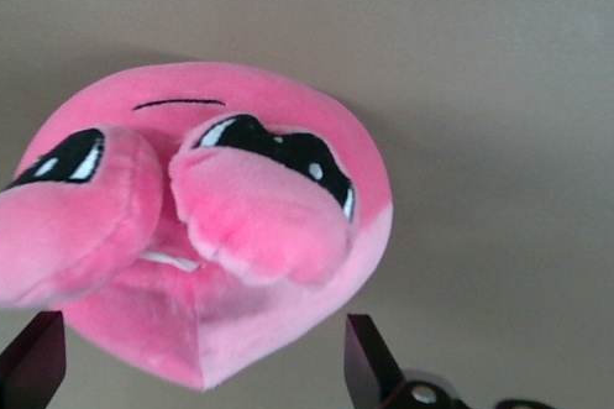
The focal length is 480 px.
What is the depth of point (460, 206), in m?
0.306
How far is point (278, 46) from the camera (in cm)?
28.1
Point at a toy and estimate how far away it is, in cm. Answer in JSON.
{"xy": [201, 210], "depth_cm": 12.3}
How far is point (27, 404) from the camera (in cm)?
12.3
